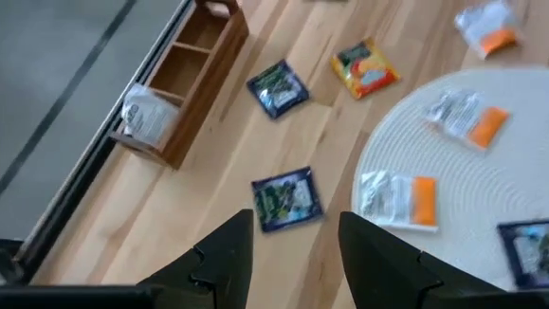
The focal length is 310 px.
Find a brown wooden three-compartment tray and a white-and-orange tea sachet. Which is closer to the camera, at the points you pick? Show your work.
Brown wooden three-compartment tray: pixel (192, 67), depth ≈ 45.4 cm
White-and-orange tea sachet: pixel (399, 195), depth ≈ 34.3 cm
Comparison: 34.3 < 45.4
Closer: white-and-orange tea sachet
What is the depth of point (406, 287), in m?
0.063
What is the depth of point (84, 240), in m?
0.402
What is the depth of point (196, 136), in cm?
42.5
